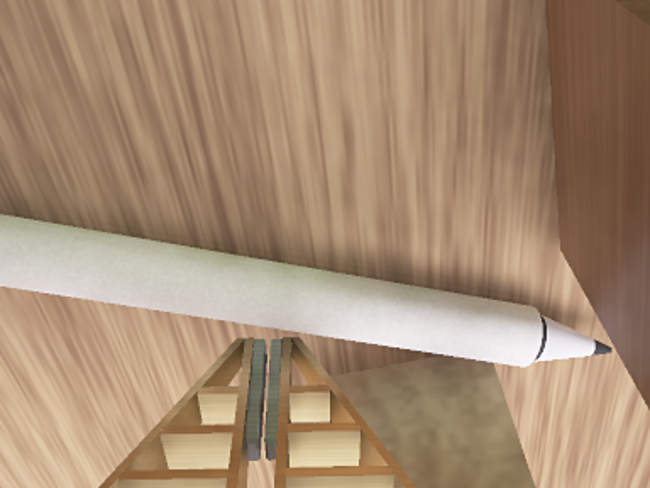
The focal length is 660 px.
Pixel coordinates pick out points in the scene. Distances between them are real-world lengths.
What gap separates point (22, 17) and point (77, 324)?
0.063m

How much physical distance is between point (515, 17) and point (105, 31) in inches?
2.54

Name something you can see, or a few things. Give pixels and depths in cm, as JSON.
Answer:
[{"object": "marker", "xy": [214, 285], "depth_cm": 11.9}, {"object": "block", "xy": [461, 471], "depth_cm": 12.3}]

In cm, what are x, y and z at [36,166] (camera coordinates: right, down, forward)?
(-5.1, -1.4, 11.7)

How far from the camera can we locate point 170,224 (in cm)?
12.5

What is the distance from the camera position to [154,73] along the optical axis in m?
0.108

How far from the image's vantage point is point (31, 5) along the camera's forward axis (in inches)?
4.00

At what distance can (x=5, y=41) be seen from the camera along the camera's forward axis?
0.105m

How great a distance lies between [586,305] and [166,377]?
0.094 metres

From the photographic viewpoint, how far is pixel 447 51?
0.108m

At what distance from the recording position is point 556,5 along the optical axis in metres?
0.099

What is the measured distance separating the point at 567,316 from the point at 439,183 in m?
0.046

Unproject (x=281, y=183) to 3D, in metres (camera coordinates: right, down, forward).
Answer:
(-0.008, -0.011, 0.121)

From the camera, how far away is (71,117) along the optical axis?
0.112 meters

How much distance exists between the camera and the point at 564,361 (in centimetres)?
15.1
